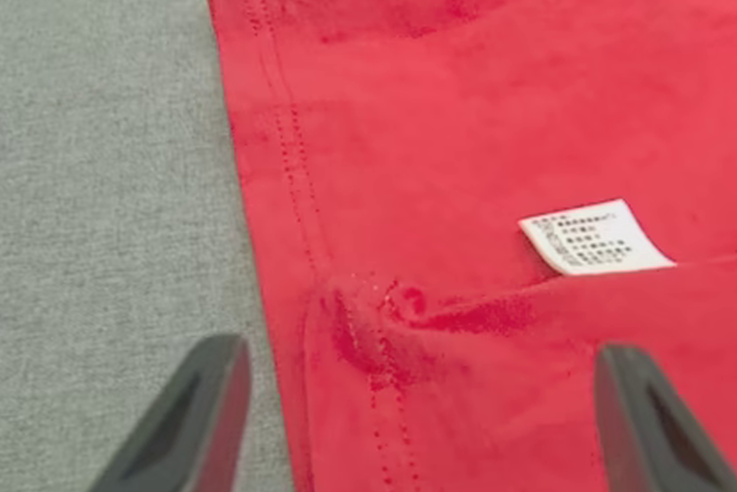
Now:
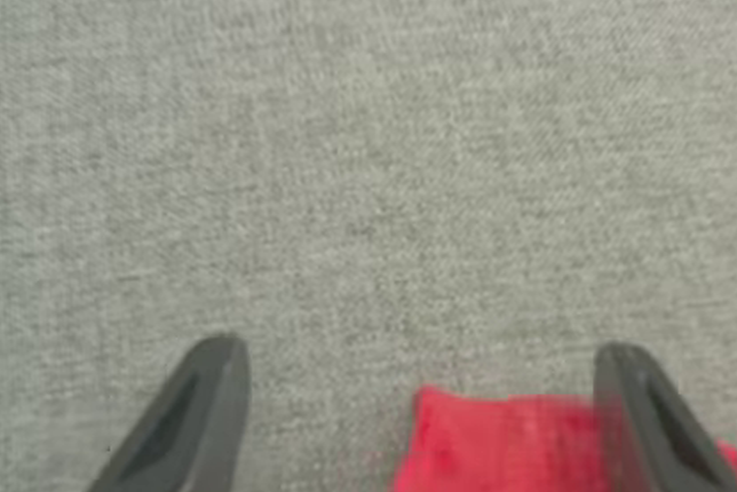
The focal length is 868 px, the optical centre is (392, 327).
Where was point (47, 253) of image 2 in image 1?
[162, 142]
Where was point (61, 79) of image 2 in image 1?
[175, 84]
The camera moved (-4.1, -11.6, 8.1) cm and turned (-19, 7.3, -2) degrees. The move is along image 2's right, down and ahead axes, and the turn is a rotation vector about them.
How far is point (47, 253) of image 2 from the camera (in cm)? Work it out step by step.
Match in image 1: (162, 142)
Lens distortion: small
With the camera's turn undone = (162, 142) rotated by (19, -7.3, 2) degrees = (7, -226)
Shift in y = -226 - 253 = -479 px
Pixels from centre = -226 - 327 = -553 px
Depth = (focal length * move down - pixels from centre * move ahead) / shift = (868 * (-11.6) - (-553) * 8.1) / (-479) = (-10068.8 - (-4479.3)) / (-479) = -5589.5 / (-479) = 11.7 cm
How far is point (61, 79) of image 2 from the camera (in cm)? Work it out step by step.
Match in image 1: (175, 84)
Lens distortion: small
With the camera's turn undone = (175, 84) rotated by (19, -7.3, 2) degrees = (18, -307)
Shift in y = -307 - 79 = -386 px
Pixels from centre = -307 - 327 = -634 px
Depth = (focal length * move down - pixels from centre * move ahead) / shift = (868 * (-11.6) - (-634) * 8.1) / (-386) = (-10068.8 - (-5135.4)) / (-386) = -4933.4 / (-386) = 12.8 cm
